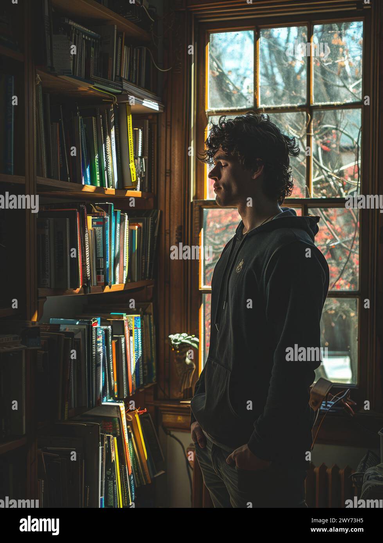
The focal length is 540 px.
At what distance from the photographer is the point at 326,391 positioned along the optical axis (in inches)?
82.4

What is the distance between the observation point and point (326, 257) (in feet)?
7.95

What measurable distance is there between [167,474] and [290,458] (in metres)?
1.36

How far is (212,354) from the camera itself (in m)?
1.64

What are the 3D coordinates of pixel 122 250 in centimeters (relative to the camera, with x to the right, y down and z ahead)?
(-29, -9, 224)

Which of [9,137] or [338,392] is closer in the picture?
[9,137]

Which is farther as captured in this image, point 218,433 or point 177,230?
point 177,230

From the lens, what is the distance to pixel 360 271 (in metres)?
2.38

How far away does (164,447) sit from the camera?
2.57m

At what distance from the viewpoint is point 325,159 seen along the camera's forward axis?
2.42 m

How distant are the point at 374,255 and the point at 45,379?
4.72ft

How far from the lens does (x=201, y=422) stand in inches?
61.7

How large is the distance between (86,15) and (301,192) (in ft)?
3.82

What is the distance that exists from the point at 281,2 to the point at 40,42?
1.19m

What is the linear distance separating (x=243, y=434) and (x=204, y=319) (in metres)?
1.15

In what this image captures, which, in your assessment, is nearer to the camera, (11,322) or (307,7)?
(11,322)

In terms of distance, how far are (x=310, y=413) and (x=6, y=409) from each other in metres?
0.93

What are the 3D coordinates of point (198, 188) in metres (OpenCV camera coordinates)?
(0.04, -0.40, 2.57)

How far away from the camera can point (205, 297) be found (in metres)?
2.57

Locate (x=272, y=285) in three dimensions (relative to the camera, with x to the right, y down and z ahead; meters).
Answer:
(0.20, 0.04, 1.36)

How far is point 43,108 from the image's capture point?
5.93 ft
